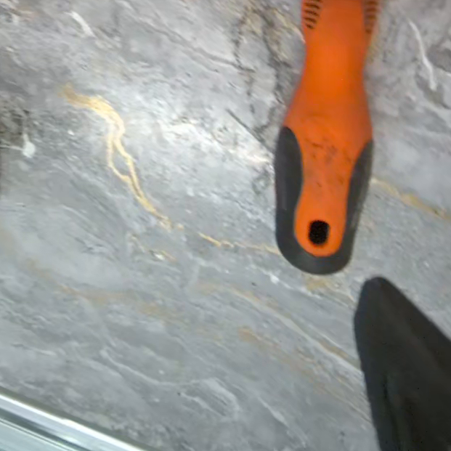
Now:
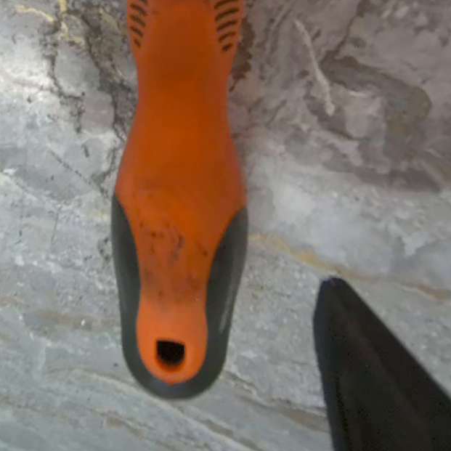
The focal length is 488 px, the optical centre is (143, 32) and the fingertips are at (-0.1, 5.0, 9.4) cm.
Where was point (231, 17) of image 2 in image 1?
[371, 13]
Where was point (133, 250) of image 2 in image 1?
[298, 158]
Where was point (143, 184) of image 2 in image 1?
[309, 114]
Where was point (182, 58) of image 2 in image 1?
[341, 35]
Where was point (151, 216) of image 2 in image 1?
[314, 134]
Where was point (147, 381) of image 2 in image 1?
[298, 257]
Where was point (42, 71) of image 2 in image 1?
[229, 51]
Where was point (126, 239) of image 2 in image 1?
[291, 153]
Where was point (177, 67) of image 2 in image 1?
[337, 40]
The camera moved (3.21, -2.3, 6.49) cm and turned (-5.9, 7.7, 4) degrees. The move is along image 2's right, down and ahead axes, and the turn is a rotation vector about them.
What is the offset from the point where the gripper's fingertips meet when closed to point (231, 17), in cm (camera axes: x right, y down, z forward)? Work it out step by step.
In image 1: (371, 13)
Lens distortion: small
With the camera's turn undone = (371, 13) rotated by (5.9, -7.7, -4) degrees = (294, -49)
Shift in y = -49 − 17 = -66 px
Pixels from centre = -49 − 32 = -81 px
Depth = (focal length × move down − pixels from centre × move ahead) ÷ shift = (488 × (-2.3) − (-81) × 6.49) ÷ (-66) = (-1122.4 − (-525.69)) ÷ (-66) = -596.71 ÷ (-66) = 9.0 cm
Right of the camera = (x − centre x) × depth ÷ focal length = (231 − 143) × 9.0 ÷ 488 = 1.6 cm
Down from the camera = (y − centre y) × depth ÷ focal length = (17 − 32) × 9.0 ÷ 488 = -0.3 cm
From the fingertips = (right, down, depth) − fingertips = (1.6, -0.3, 9.0) − (-0.1, 5.0, 9.4) = (1.7, -5.3, -0.4) cm
Between the fingers? no
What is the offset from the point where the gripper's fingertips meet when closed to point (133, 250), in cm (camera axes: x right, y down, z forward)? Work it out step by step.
In image 1: (298, 158)
Lens distortion: small
With the camera's turn undone = (298, 158) rotated by (5.9, -7.7, -4) degrees = (232, 94)
Shift in y = 94 − 250 = -156 px
Pixels from centre = 94 − 32 = 62 px
Depth = (focal length × move down − pixels from centre × move ahead) ÷ shift = (488 × (-2.3) − 62 × 6.49) ÷ (-156) = (-1122.4 − 402.38) ÷ (-156) = -1524.78 ÷ (-156) = 9.8 cm
Right of the camera ≈ -0.2 cm
Down from the camera ≈ 4.1 cm
From the fingertips = (right, down, depth) − fingertips = (-0.2, 4.1, 9.8) − (-0.1, 5.0, 9.4) = (-0.1, -0.9, 0.4) cm
Between the fingers? maybe
